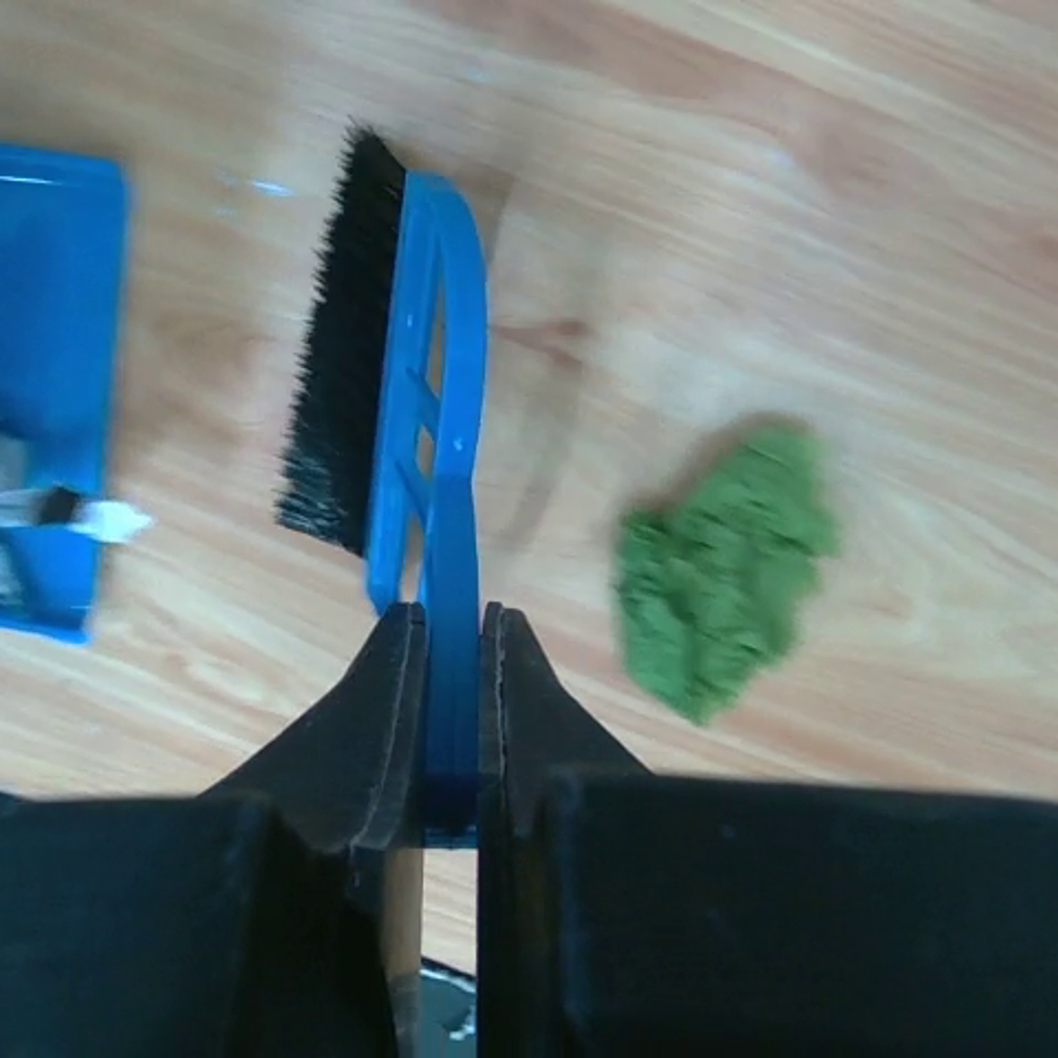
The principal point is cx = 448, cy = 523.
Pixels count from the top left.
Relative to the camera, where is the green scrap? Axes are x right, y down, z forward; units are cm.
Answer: (6.7, 1.2, 22.8)
